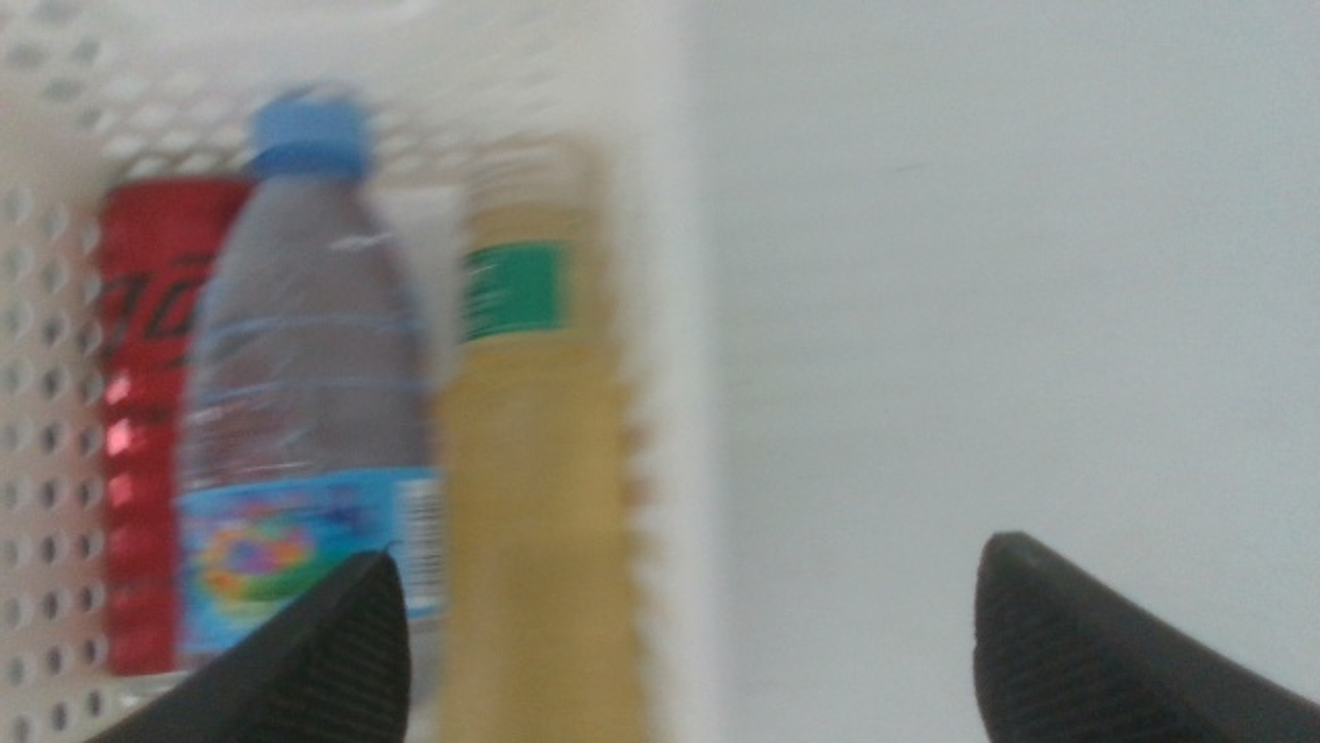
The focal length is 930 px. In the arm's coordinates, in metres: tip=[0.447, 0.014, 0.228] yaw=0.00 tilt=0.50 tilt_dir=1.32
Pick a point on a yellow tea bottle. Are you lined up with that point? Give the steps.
Yellow tea bottle: at (539, 475)
Where the gripper would land: (613, 547)
Error right in the picture ≈ -0.020 m
Error up in the picture ≈ 0.020 m
Picture right, in the arm's axes = (cos(yaw), sin(yaw)) = (cos(0.00), sin(0.00)) = (1.000, 0.000)
Picture up, in the arm's axes = (-sin(yaw), cos(yaw)) = (0.000, 1.000)
Move = error right × picture right + error up × picture up = -0.020 × (1.000, 0.000) + 0.020 × (0.000, 1.000) = (-0.020, 0.020) m
Goal = tip + move = (0.447, 0.014) + (-0.020, 0.020) = (0.427, 0.034) m
Distance to move = √((-0.020)² + 0.020²) = 0.028 m
Lined up (within 0.02 m)? 0.028 ≥ 0.02, so no
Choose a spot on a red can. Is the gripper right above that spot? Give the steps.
Red can: at (145, 415)
Where the gripper would land: (613, 547)
Error right in the picture ≈ -0.139 m
Error up in the picture ≈ 0.042 m
Picture right, in the arm's axes = (cos(yaw), sin(yaw)) = (cos(0.00), sin(0.00)) = (1.000, 0.000)
Picture up, in the arm's axes = (-sin(yaw), cos(yaw)) = (0.000, 1.000)
Move = error right × picture right + error up × picture up = -0.139 × (1.000, 0.000) + 0.042 × (0.000, 1.000) = (-0.139, 0.042) m
Goal = tip + move = (0.447, 0.014) + (-0.139, 0.042) = (0.308, 0.056) m
Distance to move = √((-0.139)² + 0.042²) = 0.145 m
Lined up (within 0.02 m)? 0.145 ≥ 0.02, so no
